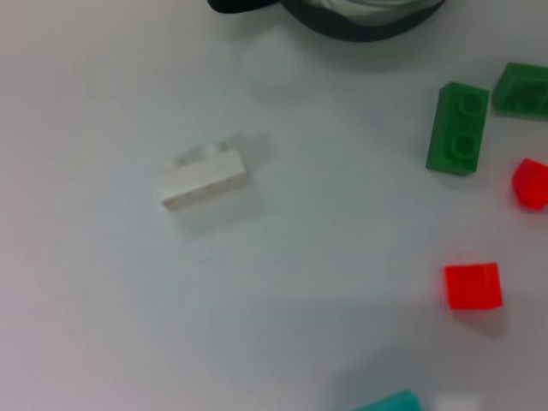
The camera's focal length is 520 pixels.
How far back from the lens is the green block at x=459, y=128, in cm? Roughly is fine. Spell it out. twenty centimetres
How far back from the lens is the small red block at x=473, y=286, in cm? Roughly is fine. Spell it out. nineteen centimetres
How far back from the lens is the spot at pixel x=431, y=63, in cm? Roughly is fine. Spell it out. twenty-one centimetres
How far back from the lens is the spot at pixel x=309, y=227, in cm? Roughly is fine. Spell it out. nineteen centimetres
